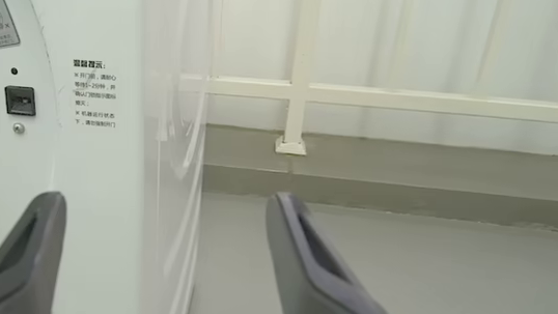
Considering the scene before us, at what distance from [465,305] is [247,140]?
0.566m

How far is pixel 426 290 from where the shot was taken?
949 mm

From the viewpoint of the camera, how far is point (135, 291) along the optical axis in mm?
386

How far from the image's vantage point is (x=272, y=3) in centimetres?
112.6

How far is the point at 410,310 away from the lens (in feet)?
2.935

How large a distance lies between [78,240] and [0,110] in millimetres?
115

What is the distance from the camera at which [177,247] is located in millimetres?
573

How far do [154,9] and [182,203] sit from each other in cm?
29.1

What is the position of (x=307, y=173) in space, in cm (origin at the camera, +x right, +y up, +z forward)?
(5.6, -3.5, 113.3)

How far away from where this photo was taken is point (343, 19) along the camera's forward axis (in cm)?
116.3

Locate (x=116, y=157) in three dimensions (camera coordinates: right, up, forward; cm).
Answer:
(-11.0, -0.1, 33.8)

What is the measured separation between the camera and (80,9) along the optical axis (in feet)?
0.966

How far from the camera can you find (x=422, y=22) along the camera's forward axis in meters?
1.168

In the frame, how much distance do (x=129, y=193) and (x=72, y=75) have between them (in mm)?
93

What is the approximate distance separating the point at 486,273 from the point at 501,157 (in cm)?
38.1

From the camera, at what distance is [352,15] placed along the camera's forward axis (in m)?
1.159

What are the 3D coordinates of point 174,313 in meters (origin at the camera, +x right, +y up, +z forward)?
(-0.122, -0.186, 0.601)

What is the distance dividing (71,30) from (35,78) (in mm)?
56
